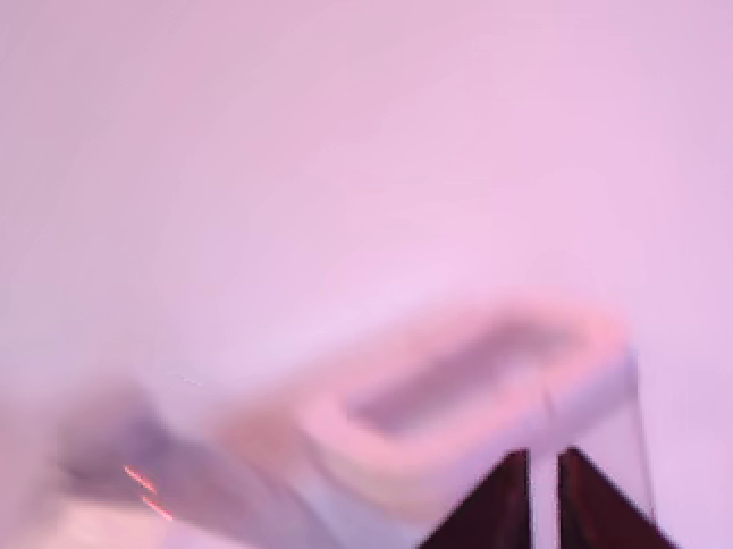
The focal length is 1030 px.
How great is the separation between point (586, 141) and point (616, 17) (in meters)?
0.07

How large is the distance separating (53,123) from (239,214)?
0.09 m

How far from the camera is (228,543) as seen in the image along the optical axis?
0.39 m

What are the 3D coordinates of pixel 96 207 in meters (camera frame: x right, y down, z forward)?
(-0.113, -0.029, 0.454)

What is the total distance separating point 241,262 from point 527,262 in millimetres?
164

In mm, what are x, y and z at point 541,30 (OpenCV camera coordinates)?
(92, -130, 537)

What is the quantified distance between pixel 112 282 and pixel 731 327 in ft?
1.28

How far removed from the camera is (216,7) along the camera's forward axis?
0.46 meters

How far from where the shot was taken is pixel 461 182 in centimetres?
53.3

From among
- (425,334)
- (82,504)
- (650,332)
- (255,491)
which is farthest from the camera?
(650,332)

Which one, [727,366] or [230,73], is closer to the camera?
[230,73]

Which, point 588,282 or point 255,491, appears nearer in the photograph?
point 255,491

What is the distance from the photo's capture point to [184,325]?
18.95 inches

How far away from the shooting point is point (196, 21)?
45.6 cm

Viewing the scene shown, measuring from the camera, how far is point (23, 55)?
430 millimetres

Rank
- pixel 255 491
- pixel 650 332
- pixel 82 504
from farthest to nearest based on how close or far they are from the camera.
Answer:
pixel 650 332 > pixel 255 491 > pixel 82 504

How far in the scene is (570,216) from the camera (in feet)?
1.87

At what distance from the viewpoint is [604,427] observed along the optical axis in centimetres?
46.2

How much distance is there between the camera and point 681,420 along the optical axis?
643mm

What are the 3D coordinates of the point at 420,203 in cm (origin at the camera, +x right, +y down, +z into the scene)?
(2.8, -3.7, 52.4)

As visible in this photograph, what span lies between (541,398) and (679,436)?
25.3 cm

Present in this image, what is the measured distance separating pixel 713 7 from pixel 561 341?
0.812ft
